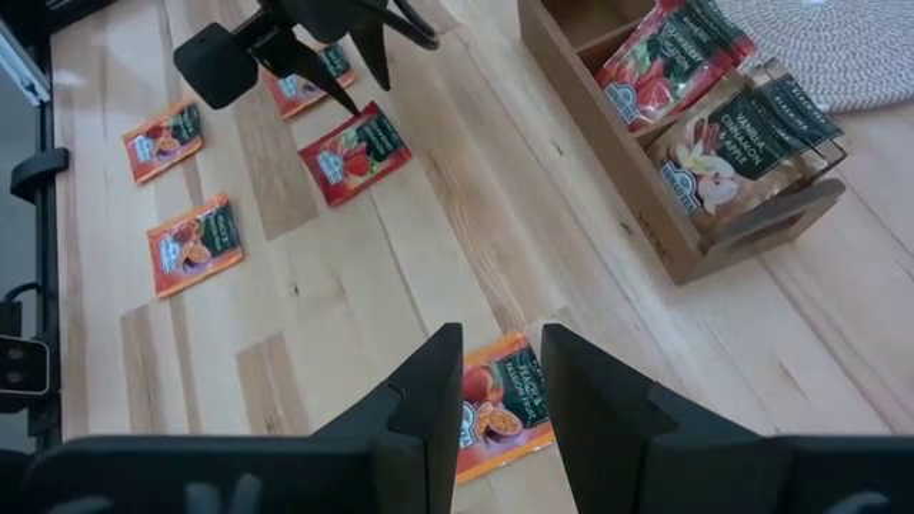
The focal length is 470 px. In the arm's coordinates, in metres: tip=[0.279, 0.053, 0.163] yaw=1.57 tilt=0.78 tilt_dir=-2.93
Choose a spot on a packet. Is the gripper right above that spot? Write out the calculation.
Packet: at (506, 427)
Where the gripper would land: (540, 406)
Offset right in the image ≈ -0.020 m
Offset up in the image ≈ -0.012 m
Image right, in the arm's axes = (cos(yaw), sin(yaw)) = (cos(1.57), sin(1.57)) = (0.001, 1.000)
Image up, in the arm's axes = (-sin(yaw), cos(yaw)) = (-1.000, 0.001)
Move = offset right × image right + offset up × image up = -0.020 × (0.001, 1.000) + (-0.012) × (-1.000, 0.001) = (0.012, -0.020) m
Goal = tip + move = (0.279, 0.053) + (0.012, -0.020) = (0.291, 0.033) m
Length of the move = √(0.012² + (-0.020)²) = 0.023 m
Lined up (within 0.02 m)? 0.023 ≥ 0.02, so no
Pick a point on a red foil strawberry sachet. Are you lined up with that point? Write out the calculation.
Red foil strawberry sachet: at (687, 44)
Where the gripper would land: (540, 406)
Offset right in the image ≈ 0.102 m
Offset up in the image ≈ 0.194 m
Image right, in the arm's axes = (cos(yaw), sin(yaw)) = (cos(1.57), sin(1.57)) = (0.001, 1.000)
Image up, in the arm's axes = (-sin(yaw), cos(yaw)) = (-1.000, 0.001)
Move = offset right × image right + offset up × image up = 0.102 × (0.001, 1.000) + 0.194 × (-1.000, 0.001) = (-0.194, 0.102) m
Goal = tip + move = (0.279, 0.053) + (-0.194, 0.102) = (0.085, 0.155) m
Length of the move = √((-0.194)² + 0.102²) = 0.219 m
Lined up (within 0.02 m)? 0.219 ≥ 0.02, so no
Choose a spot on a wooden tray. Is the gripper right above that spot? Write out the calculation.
Wooden tray: at (566, 44)
Where the gripper would land: (540, 406)
Offset right in the image ≈ 0.035 m
Offset up in the image ≈ 0.225 m
Image right, in the arm's axes = (cos(yaw), sin(yaw)) = (cos(1.57), sin(1.57)) = (0.001, 1.000)
Image up, in the arm's axes = (-sin(yaw), cos(yaw)) = (-1.000, 0.001)
Move = offset right × image right + offset up × image up = 0.035 × (0.001, 1.000) + 0.225 × (-1.000, 0.001) = (-0.225, 0.035) m
Goal = tip + move = (0.279, 0.053) + (-0.225, 0.035) = (0.054, 0.088) m
Length of the move = √((-0.225)² + 0.035²) = 0.228 m
Lined up (within 0.02 m)? 0.228 ≥ 0.02, so no
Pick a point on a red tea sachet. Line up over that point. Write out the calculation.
Red tea sachet: at (360, 152)
Where the gripper would land: (540, 406)
Offset right in the image ≈ -0.127 m
Offset up in the image ≈ 0.194 m
Image right, in the arm's axes = (cos(yaw), sin(yaw)) = (cos(1.57), sin(1.57)) = (0.001, 1.000)
Image up, in the arm's axes = (-sin(yaw), cos(yaw)) = (-1.000, 0.001)
Move = offset right × image right + offset up × image up = -0.127 × (0.001, 1.000) + 0.194 × (-1.000, 0.001) = (-0.194, -0.127) m
Goal = tip + move = (0.279, 0.053) + (-0.194, -0.127) = (0.085, -0.074) m
Length of the move = √((-0.194)² + (-0.127)²) = 0.232 m
Lined up already (within 0.02 m)? 0.232 ≥ 0.02, so no
